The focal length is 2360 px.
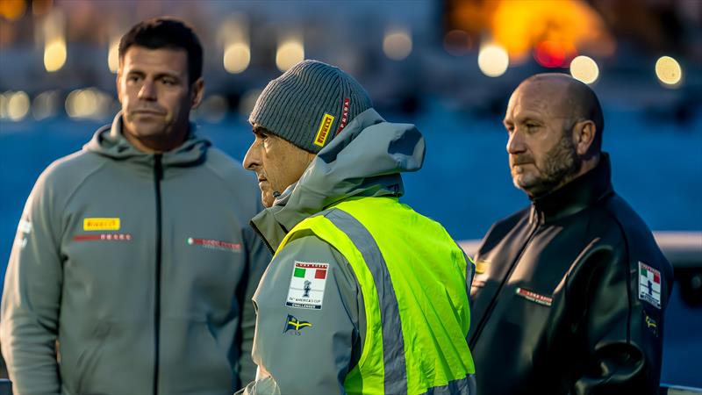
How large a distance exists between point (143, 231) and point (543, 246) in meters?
1.40

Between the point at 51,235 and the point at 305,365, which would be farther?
the point at 51,235

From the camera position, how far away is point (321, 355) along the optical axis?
4987 millimetres

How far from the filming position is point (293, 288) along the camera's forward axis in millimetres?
5133

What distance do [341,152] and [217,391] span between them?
2.85 metres

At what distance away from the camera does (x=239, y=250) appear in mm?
8327

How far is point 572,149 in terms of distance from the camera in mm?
7947

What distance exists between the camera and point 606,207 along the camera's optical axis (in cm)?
773

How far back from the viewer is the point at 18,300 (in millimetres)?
7880

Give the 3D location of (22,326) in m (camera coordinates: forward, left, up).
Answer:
(7.85, 1.10, -0.43)

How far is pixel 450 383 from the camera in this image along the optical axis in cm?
549

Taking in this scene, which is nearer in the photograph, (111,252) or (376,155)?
(376,155)

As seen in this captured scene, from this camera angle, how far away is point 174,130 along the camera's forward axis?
8.42m

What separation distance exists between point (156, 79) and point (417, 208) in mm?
34604

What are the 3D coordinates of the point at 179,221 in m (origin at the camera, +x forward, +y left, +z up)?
(8.25, 0.60, -0.08)

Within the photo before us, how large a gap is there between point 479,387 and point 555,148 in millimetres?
859

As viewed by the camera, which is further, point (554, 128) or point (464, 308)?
point (554, 128)

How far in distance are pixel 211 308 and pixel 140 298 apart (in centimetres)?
27

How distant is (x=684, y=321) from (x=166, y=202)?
6.73ft

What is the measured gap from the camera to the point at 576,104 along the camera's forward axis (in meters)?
8.00

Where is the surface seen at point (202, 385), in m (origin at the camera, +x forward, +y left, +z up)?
(8.11, 0.51, -0.65)
